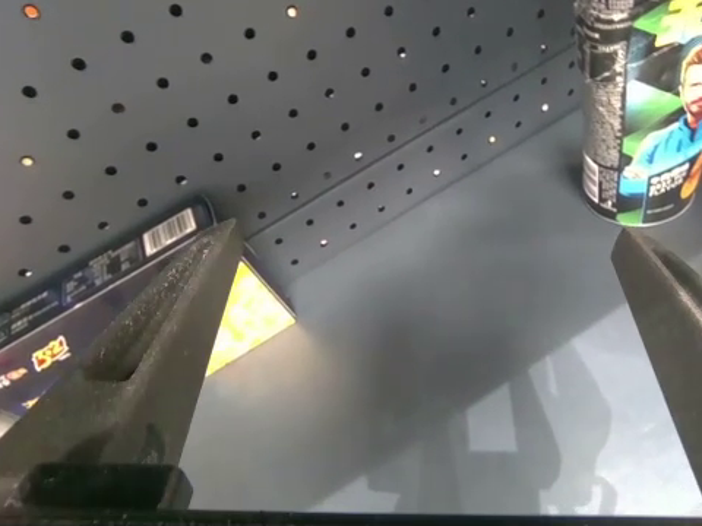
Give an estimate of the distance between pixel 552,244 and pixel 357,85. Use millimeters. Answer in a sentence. I get 162 millimeters.
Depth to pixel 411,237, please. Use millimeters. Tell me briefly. Roughly 354 millimeters.
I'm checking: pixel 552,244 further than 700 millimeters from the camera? No
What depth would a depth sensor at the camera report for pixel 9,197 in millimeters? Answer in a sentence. Pixel 9,197 sits about 250 millimeters away.
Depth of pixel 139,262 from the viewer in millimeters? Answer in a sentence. I'd say 266 millimeters.
